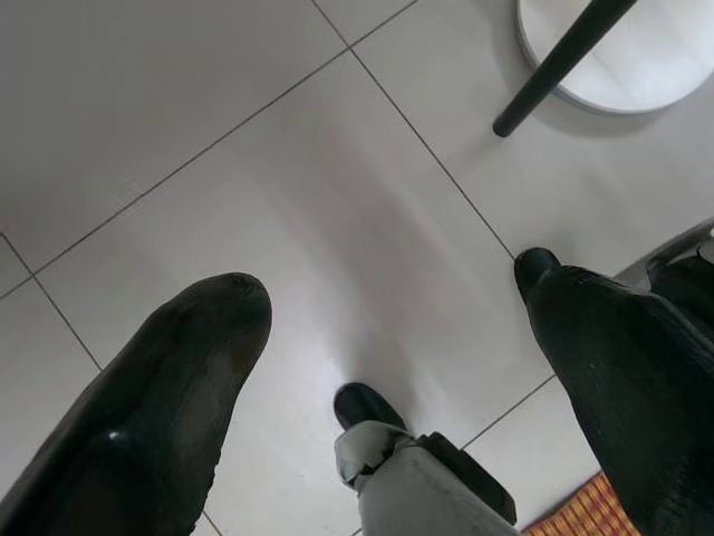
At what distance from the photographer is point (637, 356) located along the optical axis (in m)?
0.07

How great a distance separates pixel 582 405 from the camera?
0.09 meters

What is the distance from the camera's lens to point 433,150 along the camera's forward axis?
68.3cm

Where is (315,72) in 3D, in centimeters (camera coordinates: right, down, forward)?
(-7.0, -29.2, 67.5)

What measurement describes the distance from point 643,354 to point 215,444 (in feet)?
0.23

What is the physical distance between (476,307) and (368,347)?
16.7 centimetres

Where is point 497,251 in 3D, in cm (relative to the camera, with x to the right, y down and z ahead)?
(19.9, -2.4, 66.8)

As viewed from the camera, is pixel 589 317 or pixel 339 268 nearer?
pixel 589 317

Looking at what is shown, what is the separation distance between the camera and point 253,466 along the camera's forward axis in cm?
62.6

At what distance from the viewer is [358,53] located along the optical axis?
0.69 metres

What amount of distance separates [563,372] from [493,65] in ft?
2.33

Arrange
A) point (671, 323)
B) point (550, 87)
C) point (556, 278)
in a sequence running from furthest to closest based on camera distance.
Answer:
point (550, 87)
point (556, 278)
point (671, 323)

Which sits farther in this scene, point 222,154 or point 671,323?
point 222,154

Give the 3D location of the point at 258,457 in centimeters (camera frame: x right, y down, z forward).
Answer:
(-14.4, 26.2, 62.8)

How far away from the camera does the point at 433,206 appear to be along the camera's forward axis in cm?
67.2

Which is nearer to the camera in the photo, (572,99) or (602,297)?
(602,297)

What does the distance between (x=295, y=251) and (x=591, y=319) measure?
59.6 cm

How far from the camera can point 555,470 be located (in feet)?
2.09

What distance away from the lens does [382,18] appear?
2.250ft

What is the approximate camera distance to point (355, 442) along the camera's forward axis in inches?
19.25

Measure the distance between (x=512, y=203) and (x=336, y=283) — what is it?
28.8cm

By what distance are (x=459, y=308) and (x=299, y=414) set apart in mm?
272

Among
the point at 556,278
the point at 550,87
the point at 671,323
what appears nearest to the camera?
the point at 671,323
